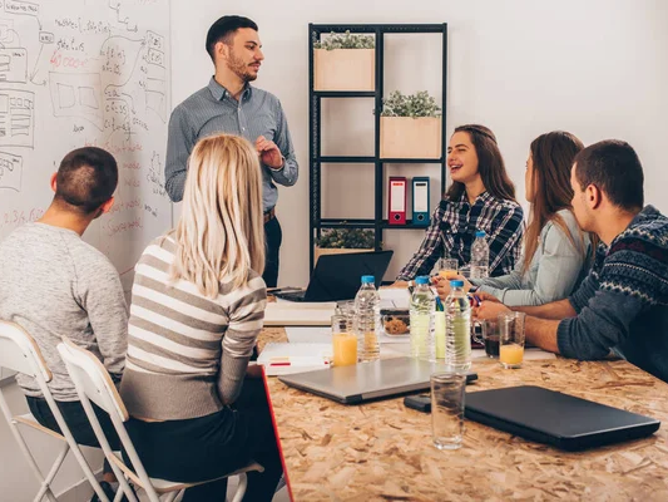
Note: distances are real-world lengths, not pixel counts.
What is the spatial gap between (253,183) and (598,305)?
2.73 ft

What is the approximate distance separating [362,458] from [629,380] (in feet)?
2.41

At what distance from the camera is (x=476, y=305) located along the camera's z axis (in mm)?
2163

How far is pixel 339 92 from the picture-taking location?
4.45 meters

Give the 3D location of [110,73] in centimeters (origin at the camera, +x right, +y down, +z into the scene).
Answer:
(-94, -75, 357)

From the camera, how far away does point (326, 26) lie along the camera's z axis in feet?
14.8

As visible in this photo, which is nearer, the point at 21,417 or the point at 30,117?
the point at 21,417

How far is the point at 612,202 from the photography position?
6.69 feet

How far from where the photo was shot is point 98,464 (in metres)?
3.33

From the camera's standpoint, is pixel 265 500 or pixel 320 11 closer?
pixel 265 500

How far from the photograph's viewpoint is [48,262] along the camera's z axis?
7.32ft

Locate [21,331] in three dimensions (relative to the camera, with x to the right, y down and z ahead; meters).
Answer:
(-0.72, 0.19, 1.96)

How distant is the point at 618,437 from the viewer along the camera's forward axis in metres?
1.36

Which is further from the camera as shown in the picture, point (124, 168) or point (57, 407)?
point (124, 168)

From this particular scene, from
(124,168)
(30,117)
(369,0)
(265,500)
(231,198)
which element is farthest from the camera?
(369,0)

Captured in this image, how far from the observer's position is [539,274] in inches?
97.1

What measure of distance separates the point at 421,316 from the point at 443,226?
5.53 ft

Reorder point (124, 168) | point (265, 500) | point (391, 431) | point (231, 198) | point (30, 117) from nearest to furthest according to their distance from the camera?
point (391, 431) < point (231, 198) < point (265, 500) < point (30, 117) < point (124, 168)

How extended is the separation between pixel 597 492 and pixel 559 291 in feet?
4.31

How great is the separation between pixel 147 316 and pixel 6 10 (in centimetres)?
135

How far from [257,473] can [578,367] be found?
93cm

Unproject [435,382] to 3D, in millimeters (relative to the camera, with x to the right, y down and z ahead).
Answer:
(169, 219, 1396)

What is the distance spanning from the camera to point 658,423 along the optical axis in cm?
139
